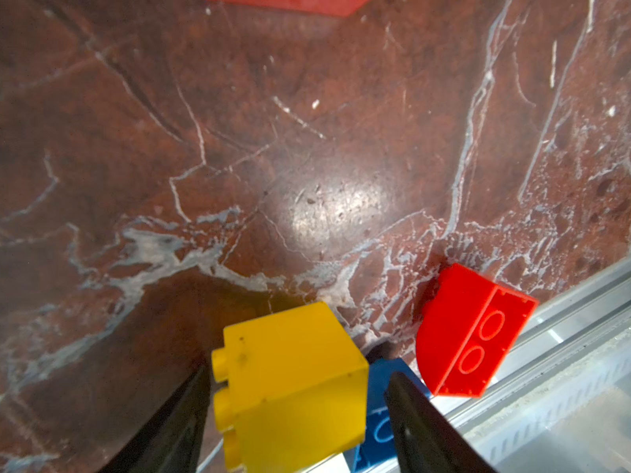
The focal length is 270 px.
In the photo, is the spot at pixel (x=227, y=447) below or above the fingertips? Below.
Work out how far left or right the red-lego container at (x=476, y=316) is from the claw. Right by 67 mm.
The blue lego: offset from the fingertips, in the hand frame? Right by 33 mm, down by 36 mm, back by 0 mm.
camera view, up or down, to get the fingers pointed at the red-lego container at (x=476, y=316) Up.
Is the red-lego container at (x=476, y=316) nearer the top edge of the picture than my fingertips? Yes.
